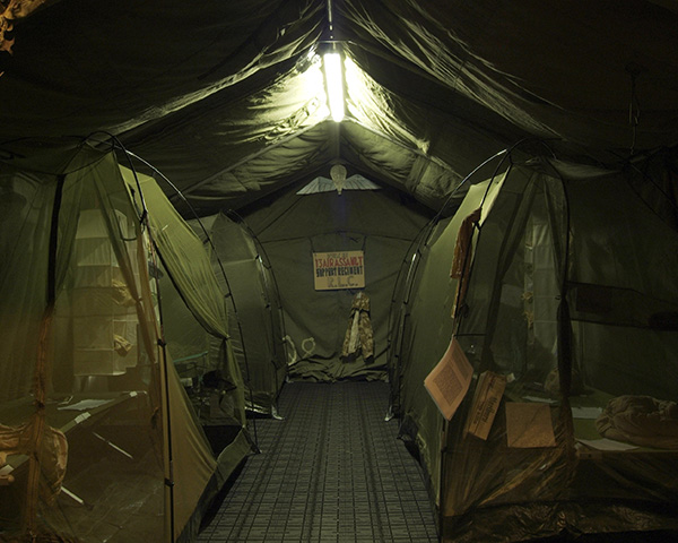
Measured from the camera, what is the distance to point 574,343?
2.43 m

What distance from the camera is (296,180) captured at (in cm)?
573

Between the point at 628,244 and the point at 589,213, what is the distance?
0.77ft

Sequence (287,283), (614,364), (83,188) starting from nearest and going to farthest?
(83,188) < (614,364) < (287,283)

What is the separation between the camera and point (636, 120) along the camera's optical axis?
5.19 feet

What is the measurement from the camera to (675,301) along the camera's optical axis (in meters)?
2.08

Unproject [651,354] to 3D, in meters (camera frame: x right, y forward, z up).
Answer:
(1.50, 2.20, -0.40)

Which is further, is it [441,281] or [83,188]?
[441,281]

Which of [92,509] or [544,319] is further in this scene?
[544,319]

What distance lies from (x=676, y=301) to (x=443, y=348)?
1.09 meters

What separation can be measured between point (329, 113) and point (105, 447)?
3136 mm

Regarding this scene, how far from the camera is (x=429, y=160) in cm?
408

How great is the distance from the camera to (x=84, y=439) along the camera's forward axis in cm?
216

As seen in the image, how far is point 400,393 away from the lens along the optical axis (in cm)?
396

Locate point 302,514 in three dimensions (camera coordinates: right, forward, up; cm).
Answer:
(-20, 256, -135)

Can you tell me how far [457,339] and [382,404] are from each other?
2654mm

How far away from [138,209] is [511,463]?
6.96 ft

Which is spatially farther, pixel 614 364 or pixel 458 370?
pixel 614 364

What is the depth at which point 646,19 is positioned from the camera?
1.22 m

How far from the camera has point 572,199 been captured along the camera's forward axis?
2.32 m

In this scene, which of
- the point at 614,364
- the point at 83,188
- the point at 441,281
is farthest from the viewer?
the point at 441,281

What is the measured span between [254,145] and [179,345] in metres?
1.72

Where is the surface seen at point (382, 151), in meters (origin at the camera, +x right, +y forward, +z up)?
(0.43, 4.57, 1.20)
